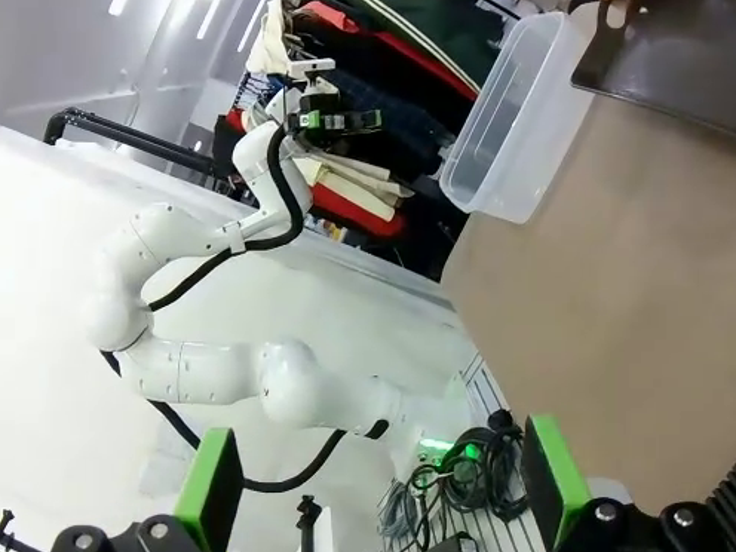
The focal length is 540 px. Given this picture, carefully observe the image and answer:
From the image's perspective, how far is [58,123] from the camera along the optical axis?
1.950 m

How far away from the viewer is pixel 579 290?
0.589 meters

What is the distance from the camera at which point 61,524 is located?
2.381m

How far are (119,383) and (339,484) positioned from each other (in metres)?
1.052

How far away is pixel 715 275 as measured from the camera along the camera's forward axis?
0.393 meters

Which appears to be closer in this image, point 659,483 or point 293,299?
point 659,483

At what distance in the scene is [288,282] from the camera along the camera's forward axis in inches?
78.08

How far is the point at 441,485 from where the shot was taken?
874mm

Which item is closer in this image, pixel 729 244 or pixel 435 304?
pixel 729 244

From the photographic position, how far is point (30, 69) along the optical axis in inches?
83.04

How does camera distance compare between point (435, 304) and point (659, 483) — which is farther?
point (435, 304)

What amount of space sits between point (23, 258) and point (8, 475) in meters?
1.317

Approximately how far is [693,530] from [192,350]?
0.861 m

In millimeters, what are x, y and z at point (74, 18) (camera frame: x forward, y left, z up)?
(2314, 1556, 1369)

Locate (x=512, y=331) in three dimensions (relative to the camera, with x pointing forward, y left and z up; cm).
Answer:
(69.5, -19.3, -7.4)

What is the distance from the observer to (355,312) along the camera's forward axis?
6.724 ft

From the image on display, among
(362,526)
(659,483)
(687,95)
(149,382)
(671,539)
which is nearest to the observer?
(671,539)

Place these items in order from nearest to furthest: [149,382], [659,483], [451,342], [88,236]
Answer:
[659,483]
[149,382]
[88,236]
[451,342]

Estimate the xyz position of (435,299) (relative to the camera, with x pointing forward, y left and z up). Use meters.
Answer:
(2.185, -0.277, -0.094)

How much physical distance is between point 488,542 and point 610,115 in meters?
0.655

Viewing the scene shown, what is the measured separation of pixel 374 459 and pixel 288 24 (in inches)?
70.95

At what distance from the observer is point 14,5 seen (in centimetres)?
169.2

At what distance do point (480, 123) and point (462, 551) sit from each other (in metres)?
0.699
